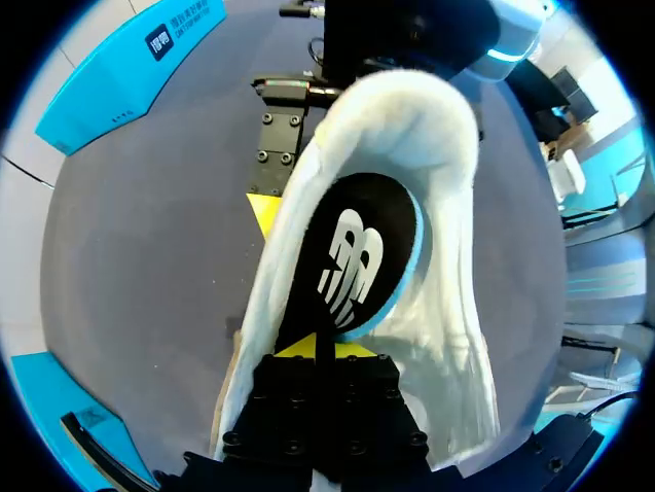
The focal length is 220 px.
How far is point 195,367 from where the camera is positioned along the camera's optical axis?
0.450 feet

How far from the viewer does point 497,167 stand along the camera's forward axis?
19.4 centimetres

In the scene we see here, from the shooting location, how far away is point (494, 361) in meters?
0.15

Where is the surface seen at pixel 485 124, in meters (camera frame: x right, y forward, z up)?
(0.220, 0.207, 0.172)

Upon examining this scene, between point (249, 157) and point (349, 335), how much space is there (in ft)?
0.53

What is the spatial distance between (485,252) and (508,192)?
9.6cm

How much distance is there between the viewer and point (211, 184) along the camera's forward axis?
165mm

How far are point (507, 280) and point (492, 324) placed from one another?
5.1 centimetres

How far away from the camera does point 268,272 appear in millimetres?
72

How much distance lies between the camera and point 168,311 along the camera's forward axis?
14.3cm

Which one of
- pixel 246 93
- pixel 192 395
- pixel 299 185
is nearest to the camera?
pixel 299 185

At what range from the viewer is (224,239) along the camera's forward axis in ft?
0.52

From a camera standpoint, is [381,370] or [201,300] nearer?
[381,370]

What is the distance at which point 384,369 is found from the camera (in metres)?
0.08

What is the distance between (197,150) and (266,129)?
4.95 inches

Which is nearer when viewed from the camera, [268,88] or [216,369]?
[268,88]

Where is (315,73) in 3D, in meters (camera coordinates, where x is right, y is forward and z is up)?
(-0.007, 0.093, 0.096)
